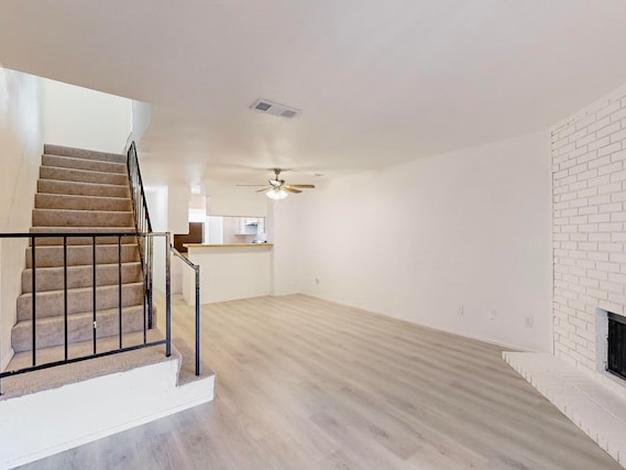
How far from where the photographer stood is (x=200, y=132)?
3.37 metres

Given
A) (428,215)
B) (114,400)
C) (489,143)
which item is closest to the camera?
(114,400)

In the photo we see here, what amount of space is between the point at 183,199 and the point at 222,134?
3.77 meters

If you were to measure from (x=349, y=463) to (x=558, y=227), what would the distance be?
2.90 m

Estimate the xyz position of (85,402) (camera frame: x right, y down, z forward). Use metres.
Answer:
(-1.39, 1.02, 2.03)

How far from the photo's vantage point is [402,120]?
2961 mm

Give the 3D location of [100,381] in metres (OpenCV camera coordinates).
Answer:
(-1.33, 0.92, 2.07)

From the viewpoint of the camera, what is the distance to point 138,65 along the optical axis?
2087 mm

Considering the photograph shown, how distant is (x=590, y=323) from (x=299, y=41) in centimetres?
319

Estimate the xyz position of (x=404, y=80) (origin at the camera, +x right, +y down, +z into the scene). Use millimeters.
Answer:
(640, -1073, 2198)

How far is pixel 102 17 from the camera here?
1.64m

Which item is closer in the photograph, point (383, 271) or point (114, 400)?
point (114, 400)

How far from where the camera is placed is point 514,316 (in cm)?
347

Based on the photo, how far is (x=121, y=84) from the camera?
2344 millimetres

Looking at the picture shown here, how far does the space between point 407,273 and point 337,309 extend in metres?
1.41

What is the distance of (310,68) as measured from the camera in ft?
6.87

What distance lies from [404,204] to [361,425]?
329 cm

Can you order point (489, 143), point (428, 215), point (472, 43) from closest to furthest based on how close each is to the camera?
point (472, 43) < point (489, 143) < point (428, 215)

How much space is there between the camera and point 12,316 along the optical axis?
8.14 feet

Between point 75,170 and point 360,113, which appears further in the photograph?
point 75,170

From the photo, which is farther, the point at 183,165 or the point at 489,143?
the point at 183,165

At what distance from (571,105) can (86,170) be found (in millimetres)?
5353

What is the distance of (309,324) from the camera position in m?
4.59
